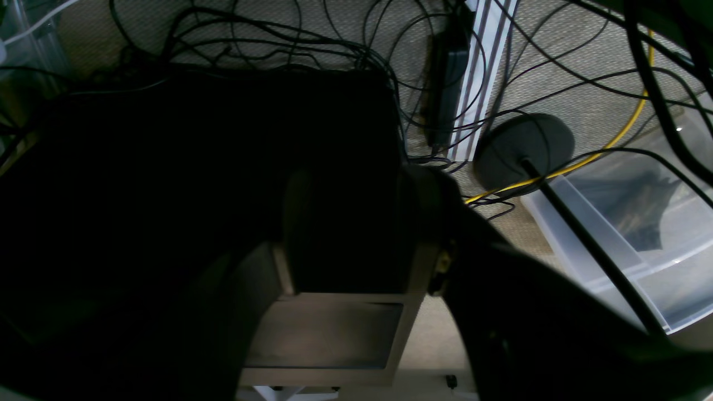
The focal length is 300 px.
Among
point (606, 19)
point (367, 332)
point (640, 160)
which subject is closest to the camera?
point (367, 332)

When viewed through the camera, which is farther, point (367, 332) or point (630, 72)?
point (630, 72)

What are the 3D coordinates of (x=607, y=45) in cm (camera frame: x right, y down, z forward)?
(47.0, -30.2, 57.1)

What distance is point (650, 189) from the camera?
0.783 meters

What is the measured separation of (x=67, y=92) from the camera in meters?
0.567

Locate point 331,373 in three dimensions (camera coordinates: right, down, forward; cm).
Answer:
(-3.7, 20.3, 35.9)

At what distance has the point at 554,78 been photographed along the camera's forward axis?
611 millimetres

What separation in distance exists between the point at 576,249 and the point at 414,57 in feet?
1.770

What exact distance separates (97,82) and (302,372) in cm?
70.1

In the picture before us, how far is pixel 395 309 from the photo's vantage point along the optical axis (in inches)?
10.41

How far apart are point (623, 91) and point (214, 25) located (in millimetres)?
820

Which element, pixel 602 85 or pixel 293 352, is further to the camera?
pixel 602 85

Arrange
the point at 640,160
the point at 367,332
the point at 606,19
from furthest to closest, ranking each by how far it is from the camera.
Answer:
the point at 640,160 → the point at 606,19 → the point at 367,332

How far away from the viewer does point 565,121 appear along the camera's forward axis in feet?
2.192

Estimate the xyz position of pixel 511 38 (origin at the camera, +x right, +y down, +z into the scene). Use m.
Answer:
(0.273, -0.304, 0.552)

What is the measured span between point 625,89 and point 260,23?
74.0 cm

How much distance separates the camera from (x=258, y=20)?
0.536 metres

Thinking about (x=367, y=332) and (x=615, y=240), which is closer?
(x=367, y=332)

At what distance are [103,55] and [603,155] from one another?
3.699ft

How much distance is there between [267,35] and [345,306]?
516 mm

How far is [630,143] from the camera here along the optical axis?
0.716 meters

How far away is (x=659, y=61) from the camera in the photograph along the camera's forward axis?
605 mm

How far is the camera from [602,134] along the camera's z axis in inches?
27.06
